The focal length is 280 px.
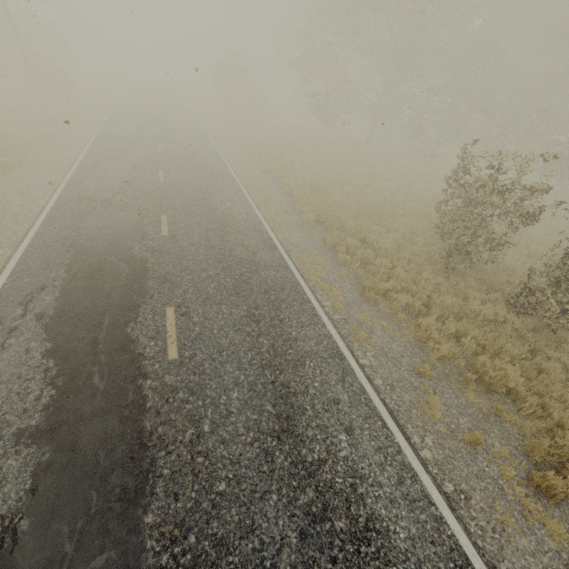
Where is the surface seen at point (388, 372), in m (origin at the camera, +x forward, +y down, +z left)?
(6.38, 1.96, -2.34)

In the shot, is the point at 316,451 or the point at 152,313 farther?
the point at 152,313

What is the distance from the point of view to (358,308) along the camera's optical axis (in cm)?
800

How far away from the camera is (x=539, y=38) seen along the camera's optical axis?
21766 mm

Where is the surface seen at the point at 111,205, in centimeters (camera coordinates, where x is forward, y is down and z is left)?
(1024, -283, 623)

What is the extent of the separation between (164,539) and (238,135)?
24.1 meters

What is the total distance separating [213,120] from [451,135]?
2136 cm

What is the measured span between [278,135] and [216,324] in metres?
23.2

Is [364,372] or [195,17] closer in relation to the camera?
[364,372]

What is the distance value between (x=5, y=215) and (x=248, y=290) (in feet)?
28.2

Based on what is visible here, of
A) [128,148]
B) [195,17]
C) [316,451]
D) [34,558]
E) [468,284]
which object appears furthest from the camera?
[195,17]

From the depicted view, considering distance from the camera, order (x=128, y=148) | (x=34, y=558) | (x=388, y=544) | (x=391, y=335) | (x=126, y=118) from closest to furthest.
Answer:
(x=34, y=558) → (x=388, y=544) → (x=391, y=335) → (x=128, y=148) → (x=126, y=118)

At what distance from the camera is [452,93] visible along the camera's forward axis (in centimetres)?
2184

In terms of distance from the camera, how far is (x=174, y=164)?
14.8 metres

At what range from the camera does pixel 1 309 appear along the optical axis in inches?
236

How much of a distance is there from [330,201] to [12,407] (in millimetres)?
13121

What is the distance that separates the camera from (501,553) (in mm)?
4062

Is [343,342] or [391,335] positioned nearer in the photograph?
[343,342]

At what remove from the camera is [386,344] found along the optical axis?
7.05 m

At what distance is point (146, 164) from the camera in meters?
14.2

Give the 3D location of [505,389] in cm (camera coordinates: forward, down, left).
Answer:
(627, 232, -487)

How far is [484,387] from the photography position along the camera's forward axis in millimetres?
6402
